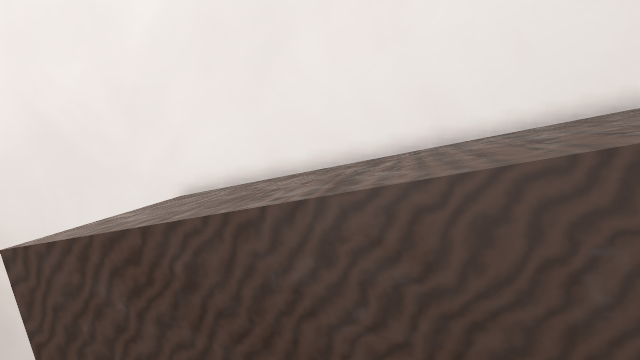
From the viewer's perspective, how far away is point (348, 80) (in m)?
0.602

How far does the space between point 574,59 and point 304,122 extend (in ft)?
1.572

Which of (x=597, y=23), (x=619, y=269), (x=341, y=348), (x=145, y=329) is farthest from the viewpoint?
(x=597, y=23)

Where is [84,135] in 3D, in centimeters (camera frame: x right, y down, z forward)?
(-59.3, -11.2, 77.3)

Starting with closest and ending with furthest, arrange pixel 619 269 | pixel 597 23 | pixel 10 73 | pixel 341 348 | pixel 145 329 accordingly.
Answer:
pixel 619 269
pixel 341 348
pixel 145 329
pixel 597 23
pixel 10 73

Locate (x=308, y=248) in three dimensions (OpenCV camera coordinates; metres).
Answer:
(-0.011, 0.066, 0.295)

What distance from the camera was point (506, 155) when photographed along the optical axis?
0.295 meters

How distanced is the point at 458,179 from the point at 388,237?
0.253ft

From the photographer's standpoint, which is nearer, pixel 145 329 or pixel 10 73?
pixel 145 329

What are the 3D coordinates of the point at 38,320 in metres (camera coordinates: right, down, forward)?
(-0.367, 0.183, 0.400)

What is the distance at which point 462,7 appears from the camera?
1.763ft

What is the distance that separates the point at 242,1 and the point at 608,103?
27.16 inches

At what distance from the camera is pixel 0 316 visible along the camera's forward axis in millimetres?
956

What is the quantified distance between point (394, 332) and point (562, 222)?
16.9cm

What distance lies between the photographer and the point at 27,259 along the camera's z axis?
38.7 cm

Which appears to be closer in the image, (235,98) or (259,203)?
(259,203)

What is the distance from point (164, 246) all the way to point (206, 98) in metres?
0.435

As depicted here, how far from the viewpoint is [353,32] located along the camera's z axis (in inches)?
23.07

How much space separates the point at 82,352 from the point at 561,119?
798mm

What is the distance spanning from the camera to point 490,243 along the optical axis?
0.837ft

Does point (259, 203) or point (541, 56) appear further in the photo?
point (541, 56)

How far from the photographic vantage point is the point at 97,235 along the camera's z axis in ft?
1.162

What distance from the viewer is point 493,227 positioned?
25.3 centimetres
